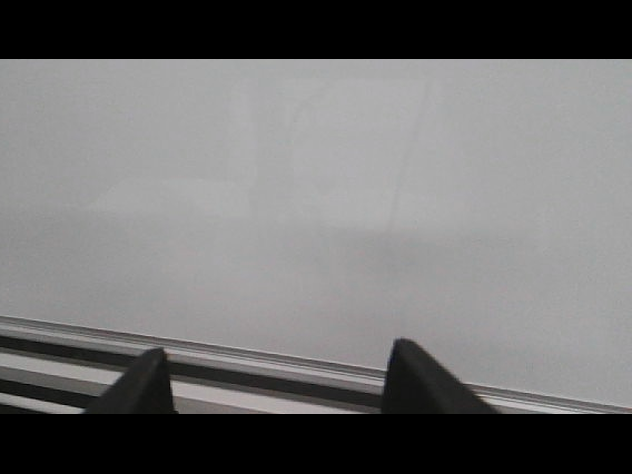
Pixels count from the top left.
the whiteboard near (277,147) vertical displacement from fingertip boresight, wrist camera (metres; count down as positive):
-0.010
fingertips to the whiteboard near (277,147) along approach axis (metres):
0.206
